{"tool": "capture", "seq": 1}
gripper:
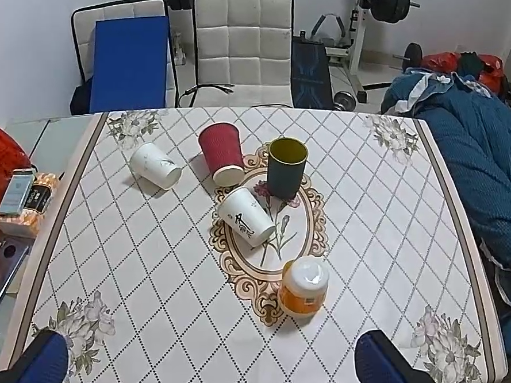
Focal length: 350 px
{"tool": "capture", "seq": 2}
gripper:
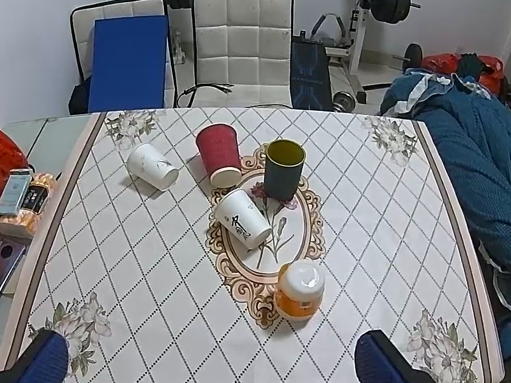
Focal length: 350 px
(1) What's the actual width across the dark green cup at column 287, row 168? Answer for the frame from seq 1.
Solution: It measures about 6.7 cm.
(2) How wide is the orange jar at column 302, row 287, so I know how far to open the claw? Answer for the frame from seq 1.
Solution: That'd be about 7.1 cm.
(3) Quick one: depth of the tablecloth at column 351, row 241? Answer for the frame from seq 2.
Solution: Around 62.7 cm.
